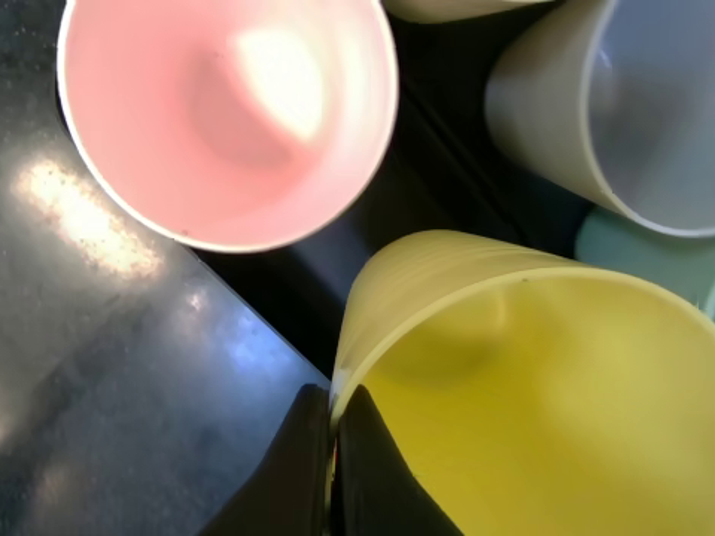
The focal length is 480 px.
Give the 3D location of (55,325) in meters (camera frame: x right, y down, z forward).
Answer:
(-0.130, 0.025, 0.195)

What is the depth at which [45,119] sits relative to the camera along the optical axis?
0.585 feet

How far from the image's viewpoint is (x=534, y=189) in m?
0.22

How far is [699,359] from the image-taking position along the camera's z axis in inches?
4.01

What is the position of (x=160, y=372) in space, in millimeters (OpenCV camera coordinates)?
(-88, 47, 208)

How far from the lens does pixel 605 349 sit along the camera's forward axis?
12.9cm

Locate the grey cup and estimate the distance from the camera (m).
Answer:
[647, 121], 0.182 m

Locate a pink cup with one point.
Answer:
(227, 121)

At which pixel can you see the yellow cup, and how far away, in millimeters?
[541, 402], 148 millimeters

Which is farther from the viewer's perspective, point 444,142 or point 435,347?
point 444,142

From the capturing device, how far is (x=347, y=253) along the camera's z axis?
210 millimetres

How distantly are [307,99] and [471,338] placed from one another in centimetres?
10.5

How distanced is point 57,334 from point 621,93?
0.812 feet

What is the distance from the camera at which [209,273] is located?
0.20m

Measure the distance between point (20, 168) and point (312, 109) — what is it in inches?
4.72

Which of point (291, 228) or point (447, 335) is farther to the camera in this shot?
point (447, 335)

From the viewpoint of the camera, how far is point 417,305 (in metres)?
0.09

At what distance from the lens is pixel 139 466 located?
21.4 cm

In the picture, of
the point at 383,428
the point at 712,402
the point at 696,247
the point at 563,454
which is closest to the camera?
the point at 383,428

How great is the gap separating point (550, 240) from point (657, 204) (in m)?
0.07
